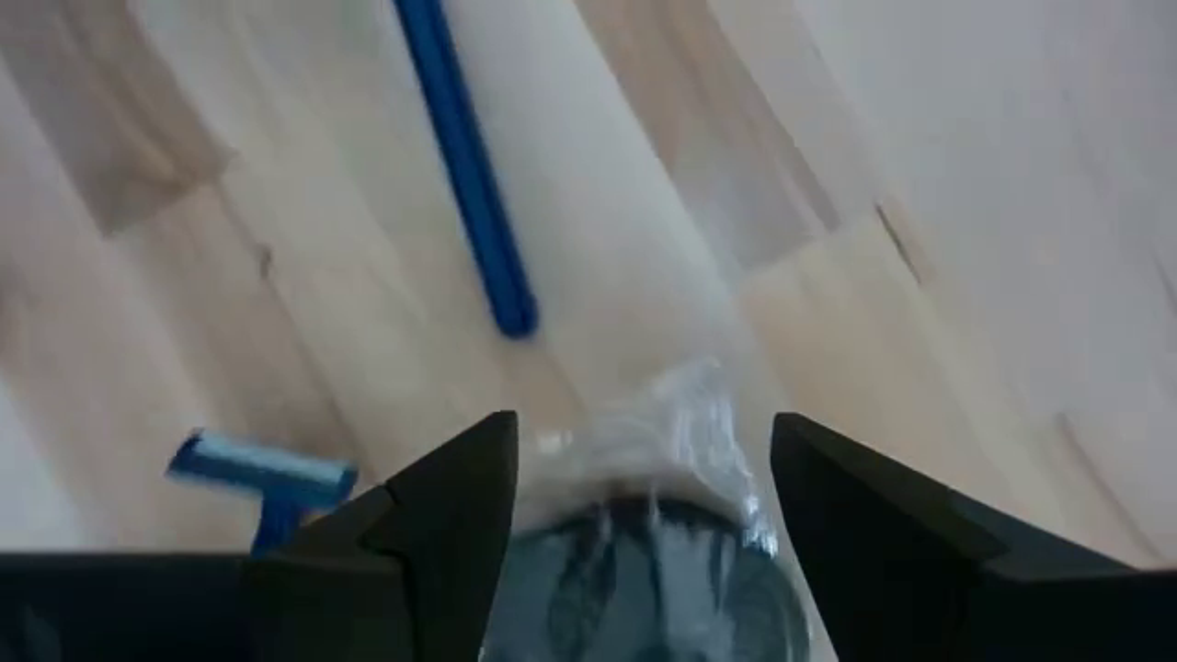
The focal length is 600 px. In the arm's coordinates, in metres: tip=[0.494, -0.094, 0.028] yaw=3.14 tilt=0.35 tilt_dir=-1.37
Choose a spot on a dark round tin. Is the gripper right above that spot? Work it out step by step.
Dark round tin: at (640, 574)
Spot straight below the gripper: (644, 409)
Offset right in the picture ≈ -0.001 m
Offset up in the picture ≈ -0.036 m
Picture right, in the arm's axes = (cos(yaw), sin(yaw)) = (cos(3.14), sin(3.14)) = (-1.000, 0.002)
Picture up, in the arm's axes = (-sin(yaw), cos(yaw)) = (-0.002, -1.000)
Move = offset right * picture right + offset up * picture up = -0.001 * (-1.000, 0.002) + (-0.036) * (-0.002, -1.000) = (0.001, 0.036) m
Target = tip + move = (0.494, -0.094) + (0.001, 0.036) = (0.495, -0.058) m
Distance to move = sqrt(0.001^2 + 0.036^2) = 0.036 m
Lined up (within 0.02 m)? 0.036 >= 0.02, so no
